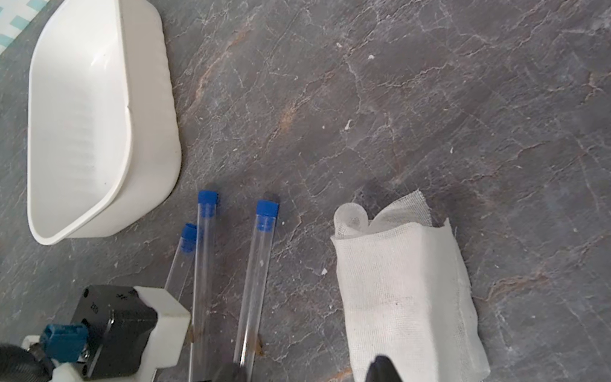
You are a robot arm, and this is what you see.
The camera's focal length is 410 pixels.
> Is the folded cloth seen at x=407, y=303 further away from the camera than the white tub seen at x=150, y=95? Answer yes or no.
no
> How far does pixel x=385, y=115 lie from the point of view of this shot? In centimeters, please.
around 27 centimeters
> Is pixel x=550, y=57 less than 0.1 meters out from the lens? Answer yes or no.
no
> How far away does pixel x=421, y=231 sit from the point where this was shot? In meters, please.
around 0.21 meters
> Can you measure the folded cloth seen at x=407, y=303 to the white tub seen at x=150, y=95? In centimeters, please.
around 27 centimeters
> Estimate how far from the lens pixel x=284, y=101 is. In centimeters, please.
around 32 centimeters
